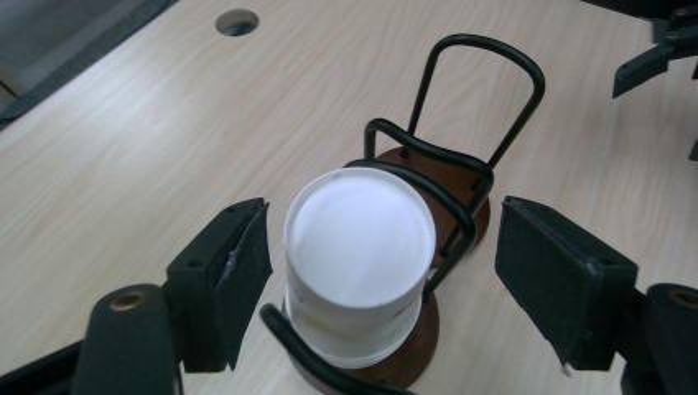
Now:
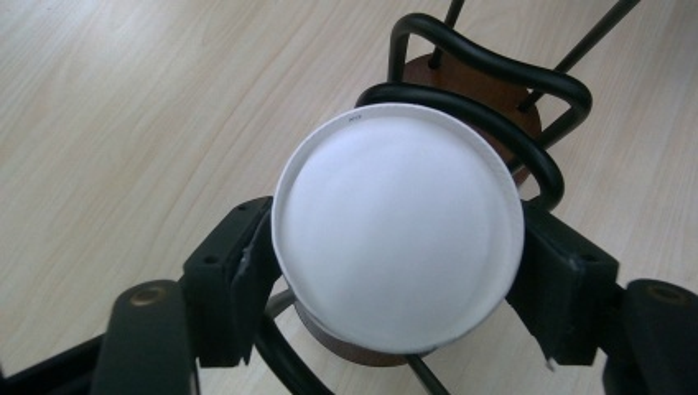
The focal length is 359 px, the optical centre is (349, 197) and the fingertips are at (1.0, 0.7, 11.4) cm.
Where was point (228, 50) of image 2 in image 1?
[243, 140]
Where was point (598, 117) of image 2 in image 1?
[536, 197]
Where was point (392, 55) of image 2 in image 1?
[366, 144]
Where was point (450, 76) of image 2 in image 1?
[417, 163]
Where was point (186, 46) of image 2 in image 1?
[211, 137]
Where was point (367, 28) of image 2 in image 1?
[354, 127]
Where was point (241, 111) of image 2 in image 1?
[250, 186]
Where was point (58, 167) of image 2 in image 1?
[94, 227]
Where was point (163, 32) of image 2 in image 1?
[194, 126]
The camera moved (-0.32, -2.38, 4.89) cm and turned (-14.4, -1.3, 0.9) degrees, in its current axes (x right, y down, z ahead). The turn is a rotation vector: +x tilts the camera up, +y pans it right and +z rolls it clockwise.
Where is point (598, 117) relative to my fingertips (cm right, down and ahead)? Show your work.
In image 1: (536, 197)
Lens distortion: small
With the camera's turn undone = (536, 197) rotated by (14.4, 1.3, -0.9) degrees = (552, 101)
Parallax in x = 552 - 598 = -46 px
Pixels from centre = 552 - 349 = 203 px
Depth = (focal length · move right - pixels from centre · move ahead) / parallax = (359 · (-0.32) - 203 · 4.89) / (-46) = (-114.88 - 992.67) / (-46) = -1107.55 / (-46) = 24.1 cm
Right of the camera ≈ 16.9 cm
Down from the camera ≈ -5.5 cm
From the fingertips = (right, down, depth) - fingertips = (16.9, -5.5, 24.1) - (1.0, 0.7, 11.4) = (15.9, -6.2, 12.7) cm
Between the fingers? no
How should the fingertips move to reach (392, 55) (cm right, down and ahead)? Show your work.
In image 1: (366, 144)
Lens distortion: small
With the camera's turn undone = (366, 144) rotated by (14.4, 1.3, -0.9) degrees = (374, 46)
Parallax in x = 374 - 392 = -18 px
Pixels from centre = 374 - 349 = 25 px
Depth = (focal length · move right - pixels from centre · move ahead) / parallax = (359 · (-0.32) - 25 · 4.89) / (-18) = (-114.88 - 122.25) / (-18) = -237.13 / (-18) = 13.2 cm
Right of the camera = (x - centre x) · depth / focal length = (392 - 349) · 13.2 / 359 = 1.6 cm
Down from the camera = (y - centre y) · depth / focal length = (55 - 197) · 13.2 / 359 = -5.2 cm
From the fingertips = (right, down, depth) - fingertips = (1.6, -5.2, 13.2) - (1.0, 0.7, 11.4) = (0.6, -5.9, 1.8) cm
Between the fingers? no
